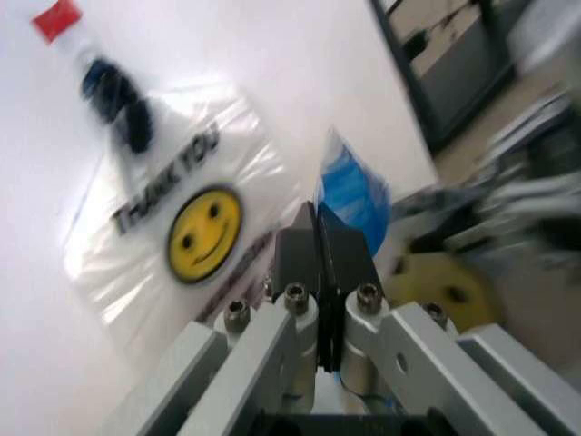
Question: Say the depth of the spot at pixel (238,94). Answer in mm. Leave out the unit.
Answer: 501

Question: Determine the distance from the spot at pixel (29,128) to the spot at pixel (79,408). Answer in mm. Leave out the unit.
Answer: 279

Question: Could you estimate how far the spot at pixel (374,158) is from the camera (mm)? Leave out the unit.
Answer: 640

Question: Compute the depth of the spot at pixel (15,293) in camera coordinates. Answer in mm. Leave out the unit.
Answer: 360

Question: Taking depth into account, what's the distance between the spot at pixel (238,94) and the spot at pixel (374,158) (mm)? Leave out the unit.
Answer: 310

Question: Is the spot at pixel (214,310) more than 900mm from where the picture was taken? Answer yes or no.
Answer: no

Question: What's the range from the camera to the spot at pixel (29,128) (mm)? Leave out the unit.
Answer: 372

